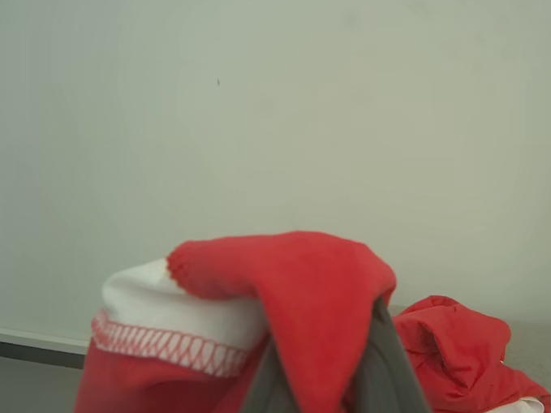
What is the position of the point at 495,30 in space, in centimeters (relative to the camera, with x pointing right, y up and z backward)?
(30.6, 25.0, -52.5)

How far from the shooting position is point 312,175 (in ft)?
2.119

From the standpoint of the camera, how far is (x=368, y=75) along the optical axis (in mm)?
584

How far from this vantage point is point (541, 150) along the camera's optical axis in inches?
21.84

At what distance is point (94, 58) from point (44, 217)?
0.953 ft

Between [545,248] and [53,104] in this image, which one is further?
[53,104]

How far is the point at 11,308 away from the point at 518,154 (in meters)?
0.968

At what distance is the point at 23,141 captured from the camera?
0.723 meters

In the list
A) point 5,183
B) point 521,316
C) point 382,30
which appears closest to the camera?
point 382,30

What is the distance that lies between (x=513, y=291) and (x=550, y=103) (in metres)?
0.323

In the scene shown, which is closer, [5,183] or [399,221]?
[399,221]

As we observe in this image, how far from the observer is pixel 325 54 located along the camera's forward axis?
0.589m

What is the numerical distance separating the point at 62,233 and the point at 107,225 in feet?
0.286

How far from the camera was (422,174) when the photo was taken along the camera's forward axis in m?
0.607

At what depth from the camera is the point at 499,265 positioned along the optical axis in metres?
0.622

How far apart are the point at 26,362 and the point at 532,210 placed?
3.228 feet

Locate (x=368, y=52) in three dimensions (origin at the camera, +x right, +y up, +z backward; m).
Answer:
(0.135, 0.222, -0.574)

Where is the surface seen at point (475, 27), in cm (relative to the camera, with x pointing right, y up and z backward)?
(27.9, 25.3, -53.1)

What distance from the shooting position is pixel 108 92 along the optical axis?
67.2cm

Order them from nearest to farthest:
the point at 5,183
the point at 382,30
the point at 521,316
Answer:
the point at 382,30 → the point at 521,316 → the point at 5,183

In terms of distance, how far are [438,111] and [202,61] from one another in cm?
35.8

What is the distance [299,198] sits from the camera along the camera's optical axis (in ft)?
2.166
